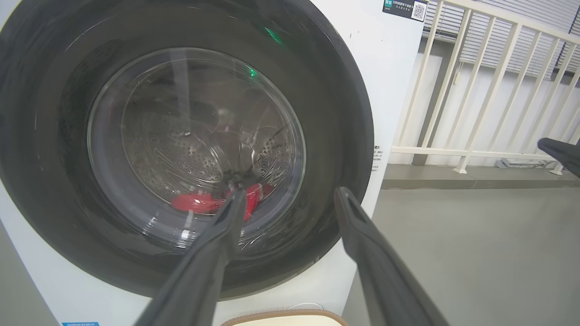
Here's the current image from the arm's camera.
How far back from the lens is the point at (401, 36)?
Roughly 11.5 in.
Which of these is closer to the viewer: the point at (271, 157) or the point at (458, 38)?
The nearer one is the point at (271, 157).
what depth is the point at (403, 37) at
I'd say 11.5 in.
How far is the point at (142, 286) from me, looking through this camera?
The point at (142, 286) sits about 12.8 in away.
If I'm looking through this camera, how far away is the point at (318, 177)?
Around 13.1 in.
